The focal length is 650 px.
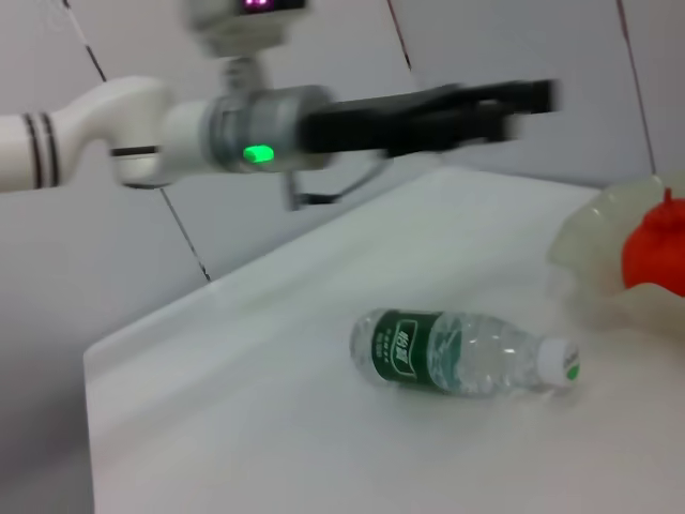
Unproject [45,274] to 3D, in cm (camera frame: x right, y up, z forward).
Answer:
(-39.3, -2.1, 84.5)

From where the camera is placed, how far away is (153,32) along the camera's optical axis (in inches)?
32.78

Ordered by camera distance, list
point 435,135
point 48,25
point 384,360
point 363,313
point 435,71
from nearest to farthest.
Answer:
1. point 435,135
2. point 384,360
3. point 363,313
4. point 48,25
5. point 435,71

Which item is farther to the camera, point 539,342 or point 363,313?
point 363,313

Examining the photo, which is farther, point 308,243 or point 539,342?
point 308,243

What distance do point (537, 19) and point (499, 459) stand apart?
0.485 m

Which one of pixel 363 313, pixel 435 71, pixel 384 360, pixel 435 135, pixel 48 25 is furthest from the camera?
pixel 435 71

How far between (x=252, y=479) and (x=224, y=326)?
0.302 meters

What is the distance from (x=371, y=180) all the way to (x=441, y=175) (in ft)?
0.349

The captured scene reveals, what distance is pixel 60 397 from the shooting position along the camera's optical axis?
2.911 ft

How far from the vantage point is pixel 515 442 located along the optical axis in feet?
1.416

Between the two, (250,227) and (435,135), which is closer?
(435,135)

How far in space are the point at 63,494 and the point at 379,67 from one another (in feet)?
2.489

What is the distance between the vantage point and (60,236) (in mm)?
844

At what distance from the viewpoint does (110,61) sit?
0.822 metres

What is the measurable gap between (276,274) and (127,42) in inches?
13.70

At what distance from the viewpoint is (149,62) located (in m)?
0.840

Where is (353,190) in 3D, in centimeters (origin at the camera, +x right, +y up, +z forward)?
(0.6, 10.6, 99.6)

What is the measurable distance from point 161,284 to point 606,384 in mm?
645

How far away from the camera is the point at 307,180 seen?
96.5cm

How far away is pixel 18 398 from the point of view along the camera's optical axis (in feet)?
2.835

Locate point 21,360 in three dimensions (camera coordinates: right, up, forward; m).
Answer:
(-0.428, -0.133, 0.856)

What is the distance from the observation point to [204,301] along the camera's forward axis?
87.6cm
